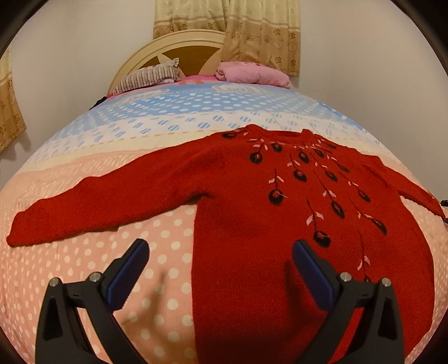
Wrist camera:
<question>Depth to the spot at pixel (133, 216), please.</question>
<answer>around 0.184 m</answer>
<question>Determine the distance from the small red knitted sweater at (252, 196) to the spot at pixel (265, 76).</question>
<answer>around 1.270 m</answer>
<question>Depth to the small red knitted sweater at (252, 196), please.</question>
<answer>around 0.200 m</answer>
